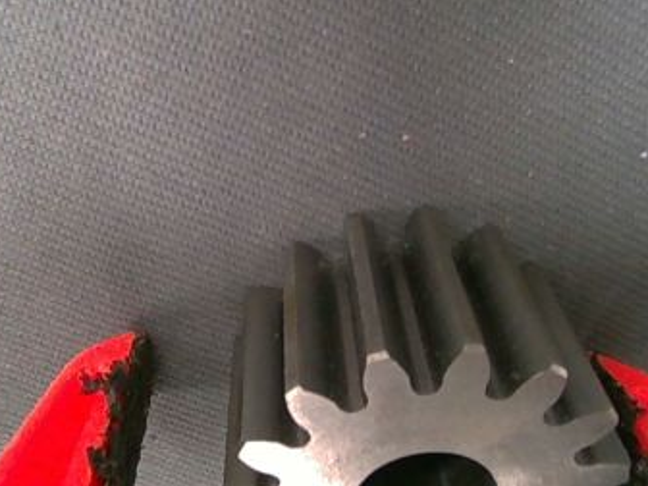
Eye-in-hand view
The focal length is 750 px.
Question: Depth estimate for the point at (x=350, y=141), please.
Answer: 7.9 cm

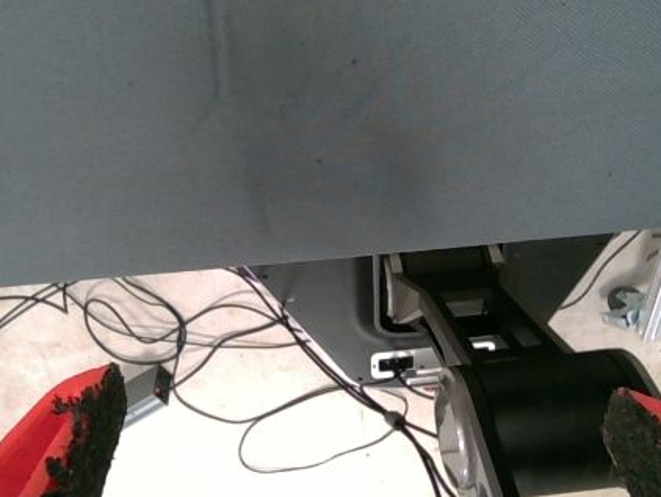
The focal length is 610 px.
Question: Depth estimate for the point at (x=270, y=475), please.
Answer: 162.7 cm

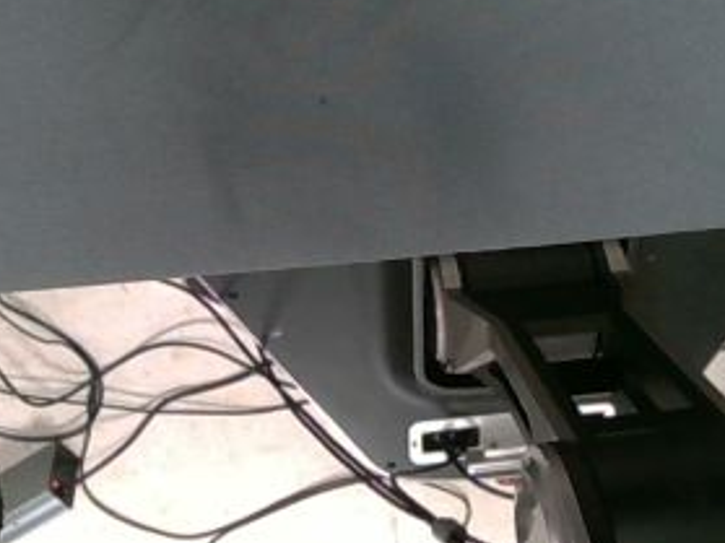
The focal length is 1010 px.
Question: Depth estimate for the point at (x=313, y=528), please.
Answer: 152.8 cm

